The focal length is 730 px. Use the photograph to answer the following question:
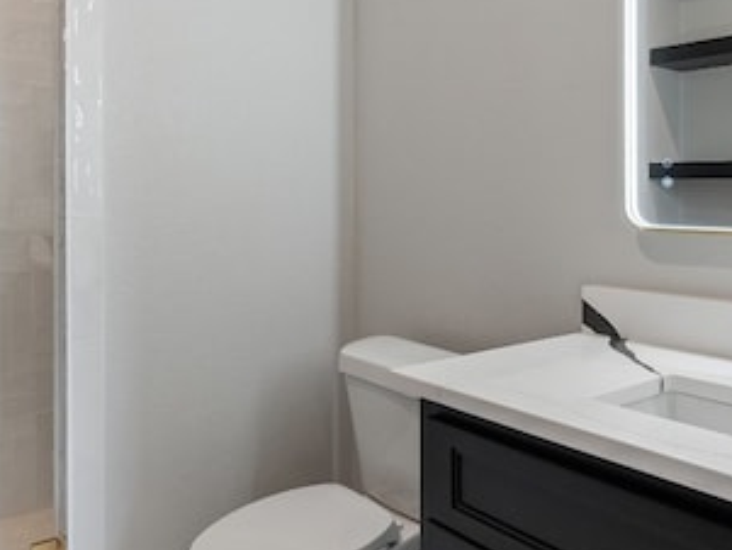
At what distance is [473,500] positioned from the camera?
1.09 m

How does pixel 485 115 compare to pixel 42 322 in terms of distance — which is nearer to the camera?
pixel 485 115

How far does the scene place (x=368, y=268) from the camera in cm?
211

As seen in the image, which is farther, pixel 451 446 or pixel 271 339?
pixel 271 339

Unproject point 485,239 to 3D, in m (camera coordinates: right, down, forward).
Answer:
(0.29, -0.09, 1.74)

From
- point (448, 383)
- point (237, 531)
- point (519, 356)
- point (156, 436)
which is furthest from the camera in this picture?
point (156, 436)

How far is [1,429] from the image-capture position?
7.70 ft

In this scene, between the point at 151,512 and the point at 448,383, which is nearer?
the point at 448,383

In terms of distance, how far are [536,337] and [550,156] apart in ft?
1.31

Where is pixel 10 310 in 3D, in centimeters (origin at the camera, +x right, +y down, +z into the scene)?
(-112, 10, 232)

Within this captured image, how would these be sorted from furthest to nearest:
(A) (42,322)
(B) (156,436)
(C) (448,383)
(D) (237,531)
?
(A) (42,322) > (B) (156,436) > (D) (237,531) > (C) (448,383)

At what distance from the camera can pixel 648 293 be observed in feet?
4.55

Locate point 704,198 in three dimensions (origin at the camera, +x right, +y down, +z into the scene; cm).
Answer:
(63, -15, 134)

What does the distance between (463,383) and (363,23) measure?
4.22ft

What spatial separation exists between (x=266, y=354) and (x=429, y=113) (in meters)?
0.79

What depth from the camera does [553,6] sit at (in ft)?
4.98

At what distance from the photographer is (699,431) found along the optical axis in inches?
35.1

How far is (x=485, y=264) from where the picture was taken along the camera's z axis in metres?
1.75

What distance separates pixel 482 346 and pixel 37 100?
1530 mm

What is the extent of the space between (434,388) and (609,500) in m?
0.31

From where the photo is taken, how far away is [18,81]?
2.19 meters

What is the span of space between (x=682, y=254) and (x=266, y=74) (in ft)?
3.78

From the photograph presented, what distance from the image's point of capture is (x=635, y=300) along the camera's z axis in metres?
1.40
